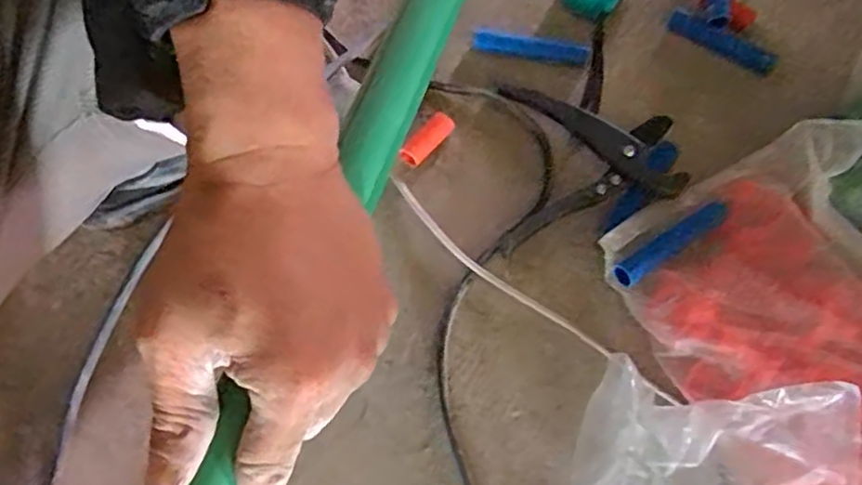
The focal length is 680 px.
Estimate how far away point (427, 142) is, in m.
0.592
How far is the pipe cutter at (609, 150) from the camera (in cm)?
58.8
